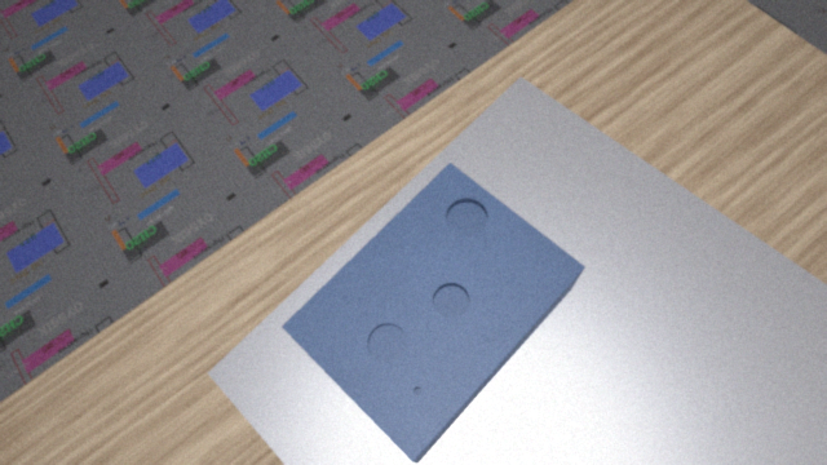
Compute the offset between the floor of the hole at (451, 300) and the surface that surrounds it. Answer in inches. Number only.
0.3
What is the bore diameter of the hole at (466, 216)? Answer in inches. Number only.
1.2
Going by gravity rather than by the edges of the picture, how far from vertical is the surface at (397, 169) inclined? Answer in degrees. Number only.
90
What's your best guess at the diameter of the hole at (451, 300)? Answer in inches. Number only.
1.0
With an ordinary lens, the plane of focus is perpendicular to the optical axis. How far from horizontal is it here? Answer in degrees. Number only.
23
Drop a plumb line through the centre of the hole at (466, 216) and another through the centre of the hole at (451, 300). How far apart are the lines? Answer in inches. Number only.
2.5
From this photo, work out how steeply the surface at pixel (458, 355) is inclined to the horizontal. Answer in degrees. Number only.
0
